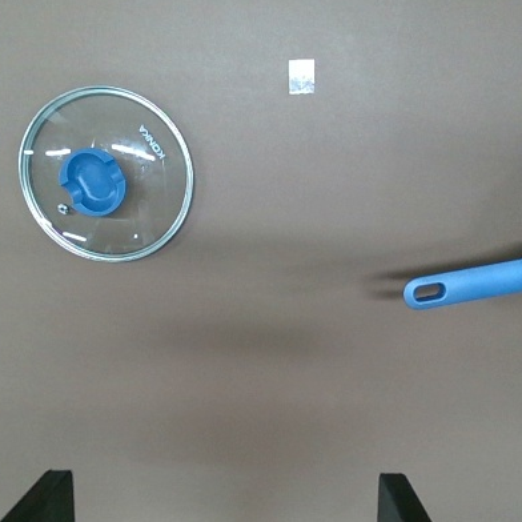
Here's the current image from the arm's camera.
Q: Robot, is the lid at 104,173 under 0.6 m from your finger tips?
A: Yes.
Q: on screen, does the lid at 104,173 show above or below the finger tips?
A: Above.
